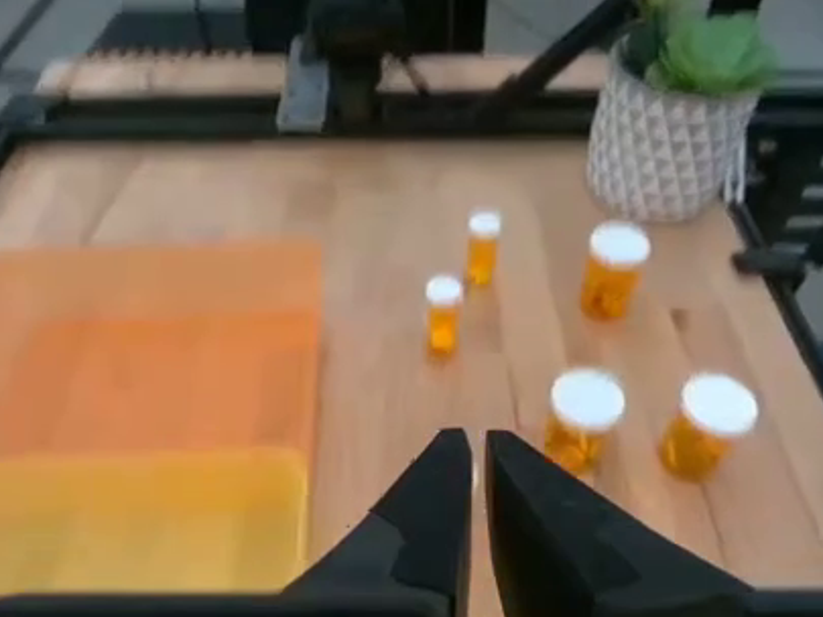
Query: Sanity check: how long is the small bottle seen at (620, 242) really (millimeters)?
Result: Estimated 78 millimeters.
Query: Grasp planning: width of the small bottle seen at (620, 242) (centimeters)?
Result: roughly 3.9 centimeters
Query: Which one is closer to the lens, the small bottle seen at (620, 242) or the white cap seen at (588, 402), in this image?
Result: Looks like the white cap.
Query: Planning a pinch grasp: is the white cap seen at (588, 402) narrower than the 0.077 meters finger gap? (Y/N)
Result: Y
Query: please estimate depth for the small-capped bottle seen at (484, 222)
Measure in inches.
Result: Approximately 20.4 inches.
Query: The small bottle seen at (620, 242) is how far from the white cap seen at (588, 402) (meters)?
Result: Around 0.154 meters, point to point.
